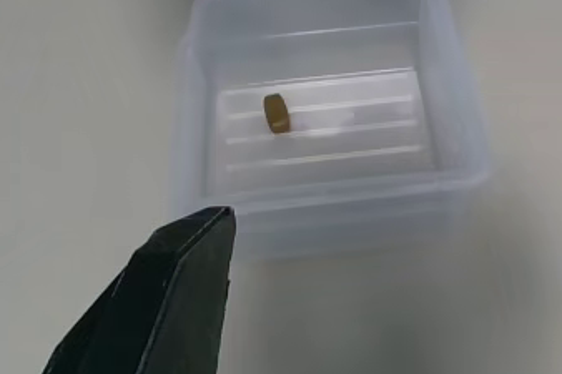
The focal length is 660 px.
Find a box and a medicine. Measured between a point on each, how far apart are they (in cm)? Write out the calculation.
Box: pixel (378, 163), depth ≈ 25.4 cm
Medicine: pixel (275, 108), depth ≈ 26.0 cm
Gap across the image ≈ 4.6 cm
Depth gap = 26.0 - 25.4 = 0.6 cm
Distance = sqrt(gap across the image^2 + depth gap^2) = sqrt(4.6^2 + 0.6^2) = 4.6 cm
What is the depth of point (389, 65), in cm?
28.3
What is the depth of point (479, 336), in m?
0.22
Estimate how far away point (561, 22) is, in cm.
29.2
